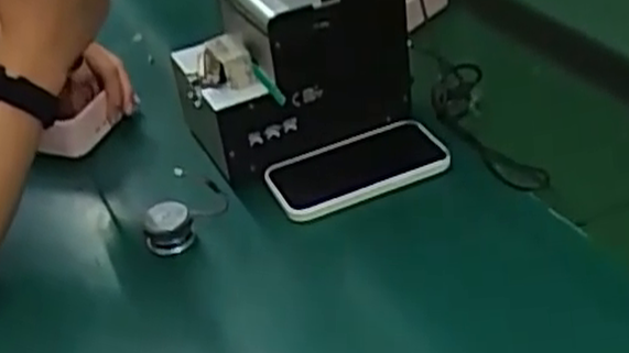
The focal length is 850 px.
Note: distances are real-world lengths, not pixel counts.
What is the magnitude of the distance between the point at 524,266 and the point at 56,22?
42.5 centimetres

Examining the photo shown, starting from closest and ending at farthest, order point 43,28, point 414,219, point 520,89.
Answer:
point 43,28, point 414,219, point 520,89

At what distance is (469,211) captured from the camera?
2.326 ft

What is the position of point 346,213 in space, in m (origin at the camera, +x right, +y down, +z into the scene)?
(0.027, 0.031, 0.709)

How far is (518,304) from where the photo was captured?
0.728m

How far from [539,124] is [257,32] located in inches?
12.09

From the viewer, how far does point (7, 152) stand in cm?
67.2

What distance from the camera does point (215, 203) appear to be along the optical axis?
693mm

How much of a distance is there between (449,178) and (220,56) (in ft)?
0.735

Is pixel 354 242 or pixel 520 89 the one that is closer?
pixel 354 242

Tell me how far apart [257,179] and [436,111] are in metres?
0.197

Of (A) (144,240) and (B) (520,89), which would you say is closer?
(A) (144,240)

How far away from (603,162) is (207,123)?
391mm

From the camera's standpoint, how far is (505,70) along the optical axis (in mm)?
828

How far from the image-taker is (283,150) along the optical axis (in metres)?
0.743

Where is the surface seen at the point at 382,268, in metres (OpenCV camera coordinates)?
(0.061, 0.082, 0.749)

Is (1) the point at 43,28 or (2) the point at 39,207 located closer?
(1) the point at 43,28

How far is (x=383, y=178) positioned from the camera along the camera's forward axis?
70.0cm

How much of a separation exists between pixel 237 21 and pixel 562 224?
1.080ft

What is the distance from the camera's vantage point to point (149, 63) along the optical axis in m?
0.947

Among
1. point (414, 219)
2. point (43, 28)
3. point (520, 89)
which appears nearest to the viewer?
point (43, 28)

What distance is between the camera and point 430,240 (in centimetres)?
72.1

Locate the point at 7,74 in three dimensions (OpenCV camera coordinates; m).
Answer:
(-0.236, -0.079, 0.650)
